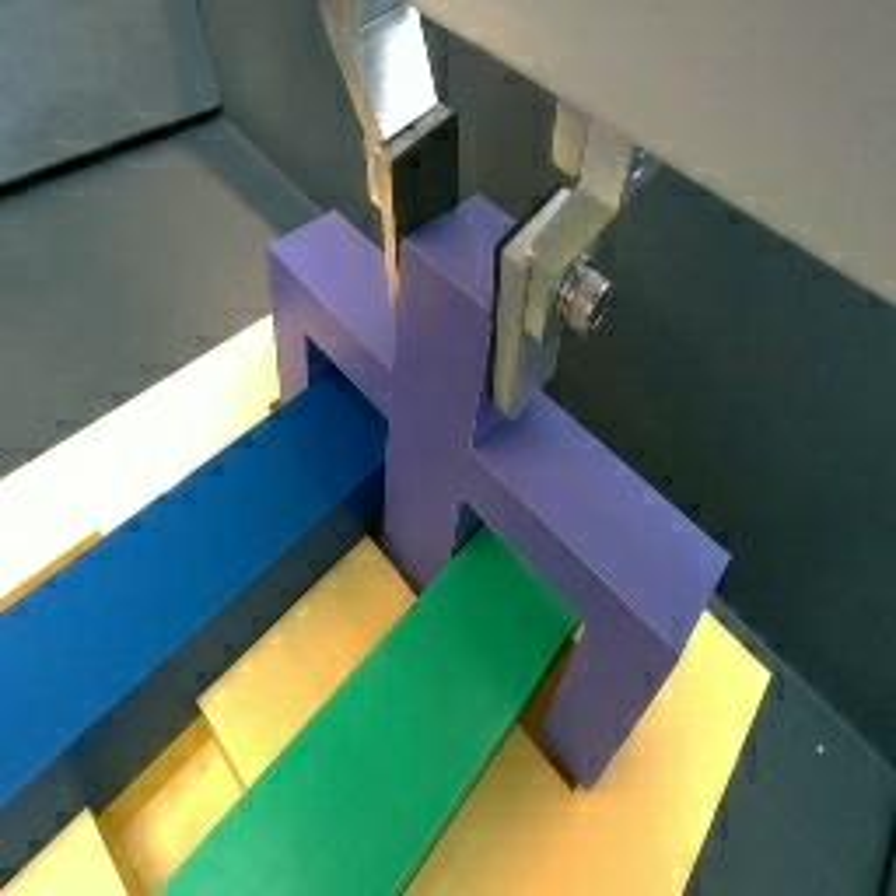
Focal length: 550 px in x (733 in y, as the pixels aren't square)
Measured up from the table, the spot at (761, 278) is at 4.1 in.
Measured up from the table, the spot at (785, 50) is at 8.2 in.
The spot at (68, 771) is 2.8 in above the table.
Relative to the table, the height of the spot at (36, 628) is 3.2 in.
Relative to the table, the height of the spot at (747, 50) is 8.2 in.
